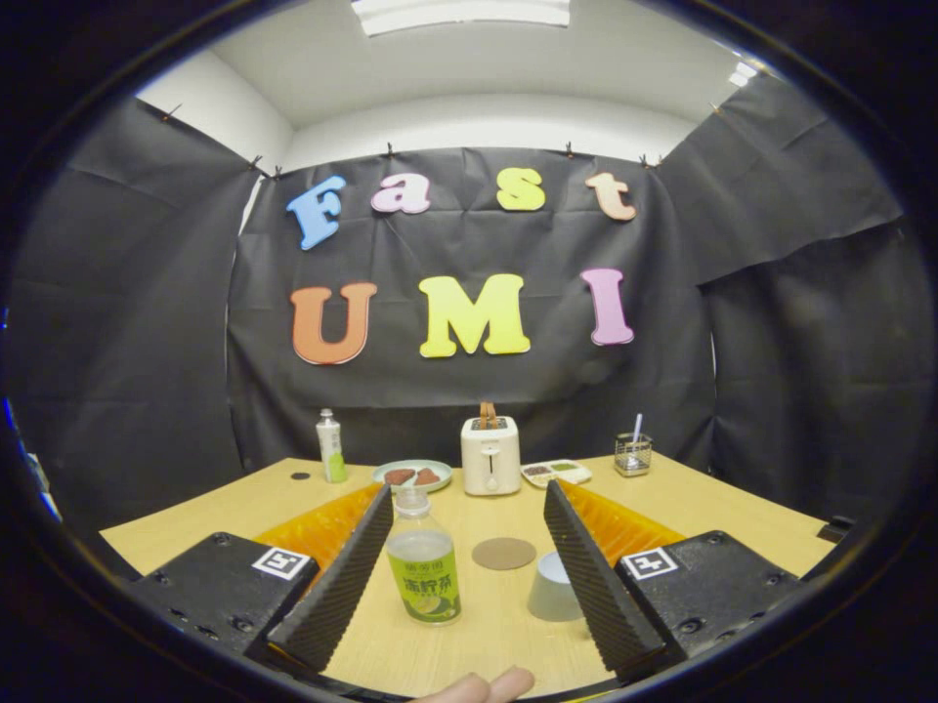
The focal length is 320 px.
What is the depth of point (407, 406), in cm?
89.3
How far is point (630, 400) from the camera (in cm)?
90.9
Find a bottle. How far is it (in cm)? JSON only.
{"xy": [419, 553], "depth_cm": 19.5}
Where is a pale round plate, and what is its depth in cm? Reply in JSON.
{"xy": [414, 465], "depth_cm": 77.8}
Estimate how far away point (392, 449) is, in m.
0.877
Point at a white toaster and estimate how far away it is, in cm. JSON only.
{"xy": [489, 442], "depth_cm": 58.1}
